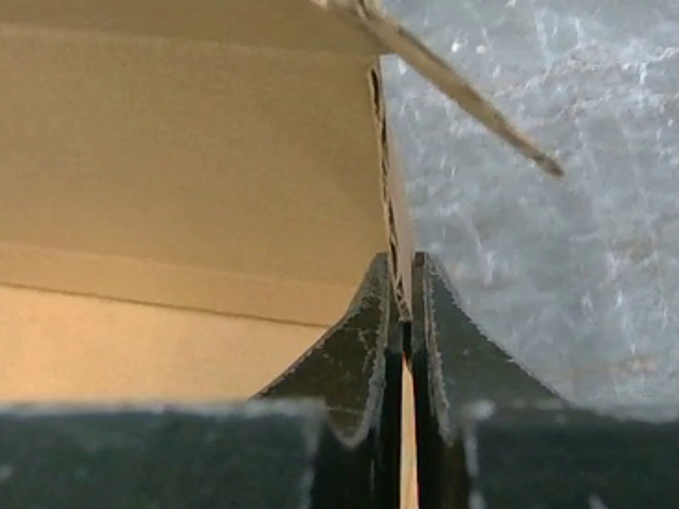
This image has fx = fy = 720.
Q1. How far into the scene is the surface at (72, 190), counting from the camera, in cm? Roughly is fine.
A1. Roughly 19 cm.

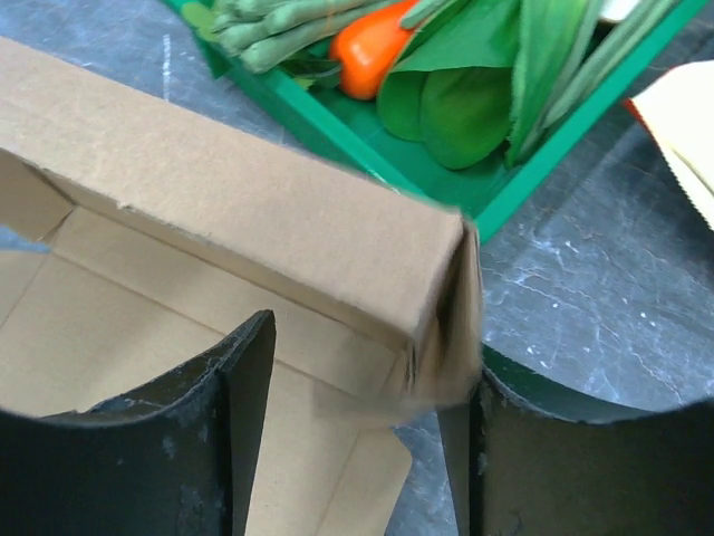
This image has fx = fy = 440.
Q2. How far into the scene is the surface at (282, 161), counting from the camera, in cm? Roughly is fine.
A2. Roughly 13 cm.

